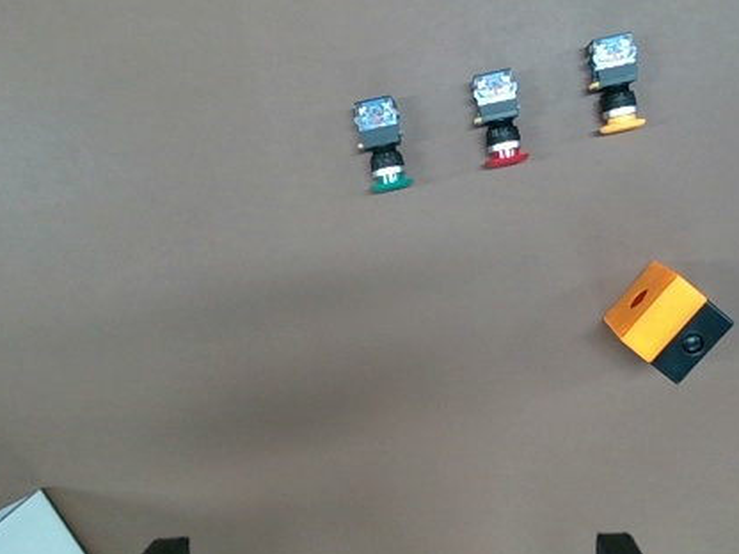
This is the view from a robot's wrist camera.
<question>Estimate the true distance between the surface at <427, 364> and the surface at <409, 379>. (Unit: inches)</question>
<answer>0.9 inches.</answer>
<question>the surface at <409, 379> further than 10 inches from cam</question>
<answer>Yes.</answer>
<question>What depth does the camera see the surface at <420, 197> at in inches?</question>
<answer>24.5 inches.</answer>
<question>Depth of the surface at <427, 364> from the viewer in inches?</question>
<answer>25.6 inches.</answer>
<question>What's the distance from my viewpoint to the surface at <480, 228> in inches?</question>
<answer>24.4 inches.</answer>
